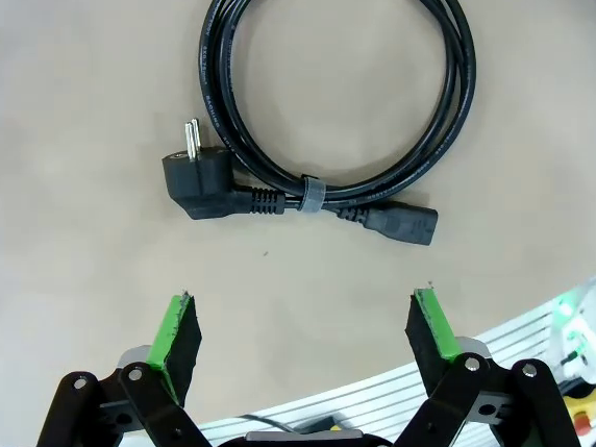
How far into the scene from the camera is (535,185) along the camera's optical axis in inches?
9.25

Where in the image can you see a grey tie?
(313, 193)

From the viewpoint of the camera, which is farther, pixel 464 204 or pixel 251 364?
pixel 251 364

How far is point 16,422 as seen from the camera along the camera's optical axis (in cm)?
30.9

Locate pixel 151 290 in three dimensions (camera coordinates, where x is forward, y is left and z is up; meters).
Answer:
(0.246, 0.101, -0.046)

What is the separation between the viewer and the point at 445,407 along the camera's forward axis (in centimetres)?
8.0

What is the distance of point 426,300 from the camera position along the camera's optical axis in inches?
5.05

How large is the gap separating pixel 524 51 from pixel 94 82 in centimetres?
26.7

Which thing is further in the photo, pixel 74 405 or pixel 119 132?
pixel 119 132

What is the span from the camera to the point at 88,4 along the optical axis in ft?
0.553

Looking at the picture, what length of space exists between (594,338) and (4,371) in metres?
0.757

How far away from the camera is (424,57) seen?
7.75 inches

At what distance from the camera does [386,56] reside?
19.6cm

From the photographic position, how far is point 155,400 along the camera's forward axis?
0.086m

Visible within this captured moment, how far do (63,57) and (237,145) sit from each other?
0.123 metres

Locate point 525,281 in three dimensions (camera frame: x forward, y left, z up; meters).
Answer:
(0.268, -0.187, -0.047)

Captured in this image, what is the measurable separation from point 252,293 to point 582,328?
1.720 ft

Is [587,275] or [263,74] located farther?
[587,275]

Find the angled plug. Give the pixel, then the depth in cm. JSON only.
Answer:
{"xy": [195, 177], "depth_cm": 19.0}
